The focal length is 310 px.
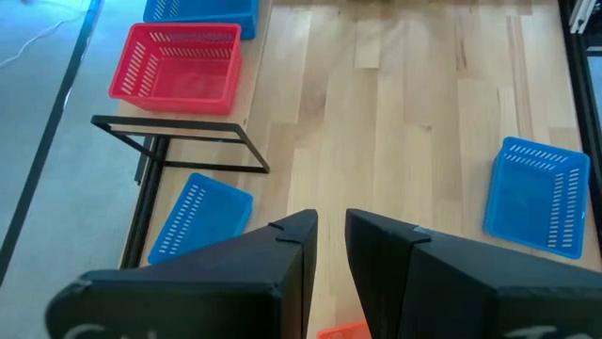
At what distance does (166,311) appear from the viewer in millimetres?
36

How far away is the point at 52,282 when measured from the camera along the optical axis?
1375 millimetres

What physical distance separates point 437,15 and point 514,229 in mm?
431

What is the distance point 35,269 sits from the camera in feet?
4.61

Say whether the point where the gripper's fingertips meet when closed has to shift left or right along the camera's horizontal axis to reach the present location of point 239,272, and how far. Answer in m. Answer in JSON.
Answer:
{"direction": "left", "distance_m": 0.021}

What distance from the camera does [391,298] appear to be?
6.7 centimetres

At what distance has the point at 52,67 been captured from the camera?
1789 mm

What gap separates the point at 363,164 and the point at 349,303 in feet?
0.74

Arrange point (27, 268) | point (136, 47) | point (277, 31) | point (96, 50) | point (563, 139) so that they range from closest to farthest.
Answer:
point (136, 47) < point (563, 139) < point (277, 31) < point (27, 268) < point (96, 50)

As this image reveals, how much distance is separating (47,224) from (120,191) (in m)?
0.39

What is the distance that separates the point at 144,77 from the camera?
0.41m

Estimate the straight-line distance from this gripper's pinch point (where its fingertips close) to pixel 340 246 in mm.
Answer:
398

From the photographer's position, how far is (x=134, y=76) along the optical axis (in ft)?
1.30

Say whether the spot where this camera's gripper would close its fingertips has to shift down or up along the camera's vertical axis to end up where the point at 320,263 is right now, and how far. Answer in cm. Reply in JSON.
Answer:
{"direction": "down", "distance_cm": 12.6}

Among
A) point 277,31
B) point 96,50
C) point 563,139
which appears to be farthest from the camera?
point 96,50

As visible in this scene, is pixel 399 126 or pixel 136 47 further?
pixel 399 126

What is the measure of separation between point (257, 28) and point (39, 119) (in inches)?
73.74

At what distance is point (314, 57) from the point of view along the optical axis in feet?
1.99

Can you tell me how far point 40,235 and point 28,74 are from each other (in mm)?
1015

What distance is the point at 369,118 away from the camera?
1.817 ft

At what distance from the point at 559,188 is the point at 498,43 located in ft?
0.96

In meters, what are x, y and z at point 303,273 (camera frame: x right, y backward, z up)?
(0.000, -0.062, -0.021)

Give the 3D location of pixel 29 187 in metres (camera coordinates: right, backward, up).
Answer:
(-1.403, -1.541, -0.078)

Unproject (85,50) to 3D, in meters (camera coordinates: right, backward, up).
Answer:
(-1.310, -1.805, 0.733)

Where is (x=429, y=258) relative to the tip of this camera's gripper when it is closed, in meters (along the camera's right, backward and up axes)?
(0.014, 0.052, 0.003)

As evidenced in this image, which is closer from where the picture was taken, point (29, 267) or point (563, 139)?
point (563, 139)
